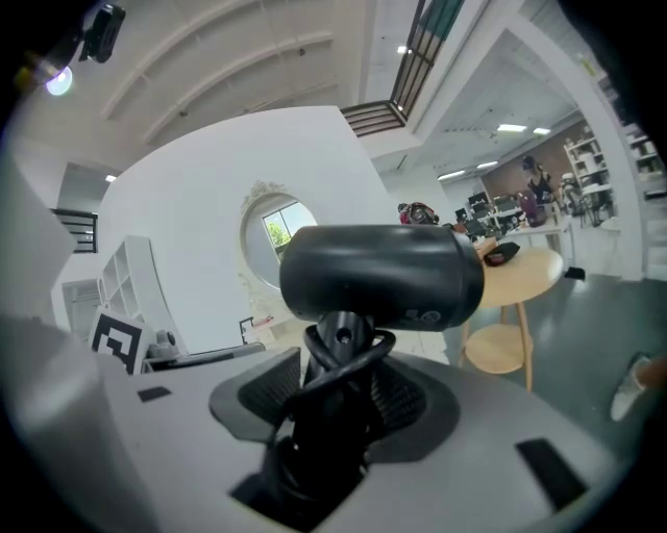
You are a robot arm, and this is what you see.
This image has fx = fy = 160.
Prompt: What is the depth value of point (321, 296) in cm? Roughly is fine. Digits only.
Response: 10

Prompt: Point (217, 211) is how far from point (436, 265) in cm? Roughly is fine. Digits only.
Response: 109

Prompt: How much more distant from the viewpoint is point (417, 175) than point (217, 211) in cm? Roughly is fine. Digits only.
Response: 287

Prompt: Estimate the true distance between point (417, 175) and point (323, 140). (in cm) Roughly is fine. Digits only.
Response: 405

Prompt: Point (271, 265) or point (436, 265): which one is nearer the camera?
Response: point (436, 265)

Prompt: Looking at this photo, is point (453, 212) or point (323, 140) farther from where the picture was taken?
Response: point (453, 212)

Prompt: How far are point (453, 212) and point (321, 296) from each other in cm? Roughly is fine. Digits only.
Response: 524

